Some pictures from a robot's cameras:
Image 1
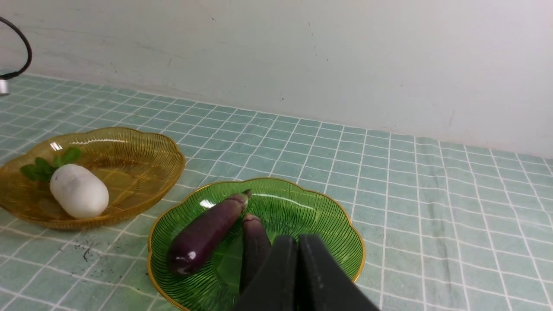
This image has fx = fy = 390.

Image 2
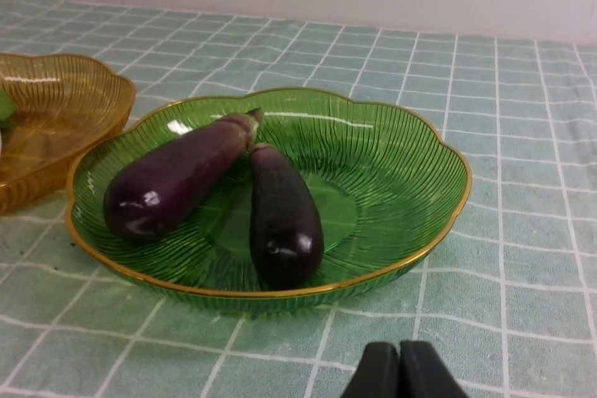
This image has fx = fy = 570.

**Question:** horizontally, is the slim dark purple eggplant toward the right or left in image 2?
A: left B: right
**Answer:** A

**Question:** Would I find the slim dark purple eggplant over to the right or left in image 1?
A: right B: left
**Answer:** B

